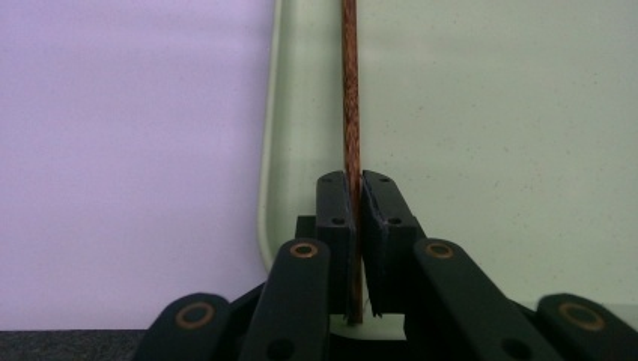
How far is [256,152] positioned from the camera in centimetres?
12.2

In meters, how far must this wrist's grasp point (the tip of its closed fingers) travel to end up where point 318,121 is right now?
0.036

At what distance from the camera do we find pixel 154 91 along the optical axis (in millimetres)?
126

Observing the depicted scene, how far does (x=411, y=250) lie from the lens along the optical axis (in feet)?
0.234

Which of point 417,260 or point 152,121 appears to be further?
point 152,121

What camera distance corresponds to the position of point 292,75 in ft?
0.437

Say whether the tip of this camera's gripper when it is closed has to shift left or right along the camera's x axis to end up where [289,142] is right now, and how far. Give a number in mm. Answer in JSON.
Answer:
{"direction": "left", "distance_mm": 21}

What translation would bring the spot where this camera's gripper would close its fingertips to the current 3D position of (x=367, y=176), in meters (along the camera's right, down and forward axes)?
(0.005, -0.009, -0.017)

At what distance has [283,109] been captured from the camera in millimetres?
128

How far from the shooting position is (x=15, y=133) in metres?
0.116

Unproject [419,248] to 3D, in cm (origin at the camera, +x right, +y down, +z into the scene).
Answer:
(2.1, 1.5, 7.0)

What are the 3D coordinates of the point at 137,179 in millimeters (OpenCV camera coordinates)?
(-64, 0, 115)

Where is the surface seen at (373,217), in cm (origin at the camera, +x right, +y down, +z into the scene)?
(1.3, 0.9, 8.0)

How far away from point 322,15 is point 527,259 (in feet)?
0.426

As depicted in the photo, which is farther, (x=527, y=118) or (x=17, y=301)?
(x=527, y=118)

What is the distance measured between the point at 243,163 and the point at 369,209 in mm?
57

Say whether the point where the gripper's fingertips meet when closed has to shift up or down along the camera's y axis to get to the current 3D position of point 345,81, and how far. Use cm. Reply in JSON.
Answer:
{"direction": "up", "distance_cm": 4.4}

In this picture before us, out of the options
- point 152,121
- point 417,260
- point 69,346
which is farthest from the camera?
point 152,121

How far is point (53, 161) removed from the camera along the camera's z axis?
0.374 feet

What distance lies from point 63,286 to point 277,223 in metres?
0.070

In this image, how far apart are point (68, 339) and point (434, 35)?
0.583 feet

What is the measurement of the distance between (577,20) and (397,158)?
0.122 meters

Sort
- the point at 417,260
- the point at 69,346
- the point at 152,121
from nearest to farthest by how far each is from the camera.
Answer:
the point at 417,260 → the point at 69,346 → the point at 152,121

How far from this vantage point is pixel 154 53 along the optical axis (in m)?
0.131

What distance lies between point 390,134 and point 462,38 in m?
0.062

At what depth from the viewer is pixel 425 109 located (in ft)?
0.443
